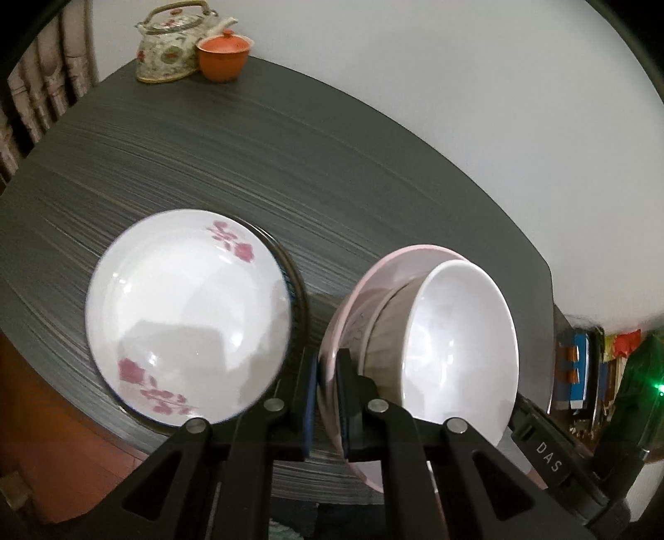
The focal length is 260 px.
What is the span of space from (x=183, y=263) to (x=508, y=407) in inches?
10.62

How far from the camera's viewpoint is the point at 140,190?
0.20 m

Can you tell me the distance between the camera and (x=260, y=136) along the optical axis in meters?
0.27

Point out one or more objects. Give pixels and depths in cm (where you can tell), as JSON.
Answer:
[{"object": "floral teapot", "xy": [170, 42]}, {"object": "white bowl", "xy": [461, 345], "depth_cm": 16.0}, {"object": "orange lidded cup", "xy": [224, 56]}, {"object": "pink bowl", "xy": [361, 291], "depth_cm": 12.9}]

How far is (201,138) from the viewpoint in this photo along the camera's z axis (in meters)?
0.24

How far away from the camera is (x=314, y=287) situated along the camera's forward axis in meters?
0.24

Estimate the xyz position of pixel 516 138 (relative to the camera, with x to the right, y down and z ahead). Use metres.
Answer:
(0.344, -0.268, 0.315)

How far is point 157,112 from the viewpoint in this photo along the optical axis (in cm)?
22.7

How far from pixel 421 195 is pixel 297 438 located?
1.208 ft

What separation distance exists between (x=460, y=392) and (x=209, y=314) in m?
0.20

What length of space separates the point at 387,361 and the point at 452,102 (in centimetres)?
44.9

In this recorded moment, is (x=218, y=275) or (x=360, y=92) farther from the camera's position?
(x=360, y=92)

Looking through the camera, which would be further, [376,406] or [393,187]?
[393,187]

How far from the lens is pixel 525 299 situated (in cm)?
41.2

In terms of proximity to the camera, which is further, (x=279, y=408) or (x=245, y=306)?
(x=245, y=306)

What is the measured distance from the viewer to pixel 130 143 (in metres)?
0.20

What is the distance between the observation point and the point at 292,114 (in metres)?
0.30

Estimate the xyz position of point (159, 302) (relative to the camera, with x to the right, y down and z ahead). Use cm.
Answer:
(-13.5, 1.3, 17.4)
